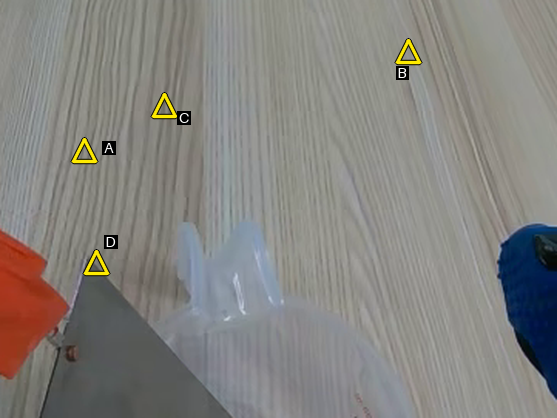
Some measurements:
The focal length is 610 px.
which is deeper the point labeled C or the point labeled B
the point labeled B

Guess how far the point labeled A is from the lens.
about 325mm

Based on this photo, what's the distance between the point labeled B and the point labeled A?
about 238mm

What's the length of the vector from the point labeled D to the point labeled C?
about 110mm

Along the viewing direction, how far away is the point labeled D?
about 288mm

